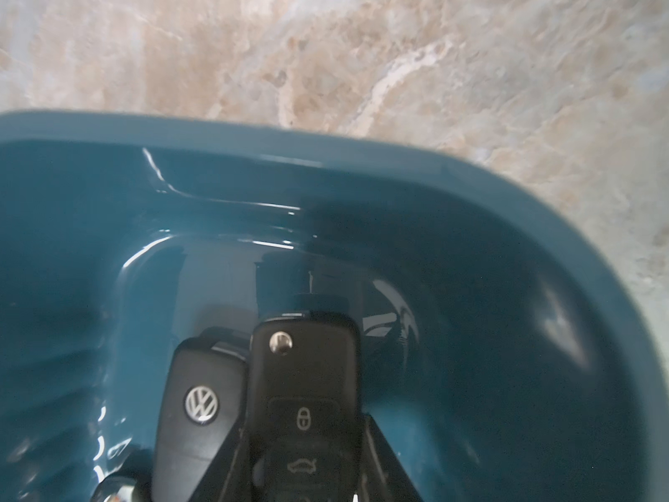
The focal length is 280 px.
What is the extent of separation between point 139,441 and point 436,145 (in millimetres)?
170

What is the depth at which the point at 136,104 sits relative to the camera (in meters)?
0.12

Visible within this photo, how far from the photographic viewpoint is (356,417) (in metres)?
0.09

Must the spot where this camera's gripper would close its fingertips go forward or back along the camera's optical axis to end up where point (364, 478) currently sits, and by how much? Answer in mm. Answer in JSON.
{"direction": "back", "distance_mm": 17}

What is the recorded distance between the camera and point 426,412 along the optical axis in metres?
0.12

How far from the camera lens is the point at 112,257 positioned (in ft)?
0.34

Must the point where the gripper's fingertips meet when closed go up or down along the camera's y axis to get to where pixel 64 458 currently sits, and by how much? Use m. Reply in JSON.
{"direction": "down", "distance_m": 0.027}

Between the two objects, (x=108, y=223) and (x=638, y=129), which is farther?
(x=638, y=129)

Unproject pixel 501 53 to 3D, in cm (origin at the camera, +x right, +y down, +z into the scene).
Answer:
(6.3, -7.0, 11.9)

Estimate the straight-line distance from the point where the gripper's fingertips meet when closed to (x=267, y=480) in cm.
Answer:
2.0

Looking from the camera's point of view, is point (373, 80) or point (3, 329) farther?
point (373, 80)

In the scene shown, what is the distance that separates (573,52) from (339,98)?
0.285 ft

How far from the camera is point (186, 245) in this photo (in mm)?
109

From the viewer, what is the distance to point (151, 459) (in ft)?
0.36

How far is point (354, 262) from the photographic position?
0.379 ft

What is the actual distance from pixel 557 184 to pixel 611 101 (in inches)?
1.30

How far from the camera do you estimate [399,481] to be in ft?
0.21

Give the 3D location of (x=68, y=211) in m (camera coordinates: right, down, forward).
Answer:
(-0.085, -0.012, 0.081)

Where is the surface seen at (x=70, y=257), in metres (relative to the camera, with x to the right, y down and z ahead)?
(-0.096, 0.002, 0.092)

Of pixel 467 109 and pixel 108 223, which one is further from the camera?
pixel 467 109

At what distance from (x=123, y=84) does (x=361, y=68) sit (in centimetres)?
10.8

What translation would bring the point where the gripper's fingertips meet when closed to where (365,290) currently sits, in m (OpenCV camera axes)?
(0.022, -0.039, 0.023)

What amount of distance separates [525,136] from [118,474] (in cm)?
20.8

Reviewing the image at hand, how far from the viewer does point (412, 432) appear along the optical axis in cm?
11.7
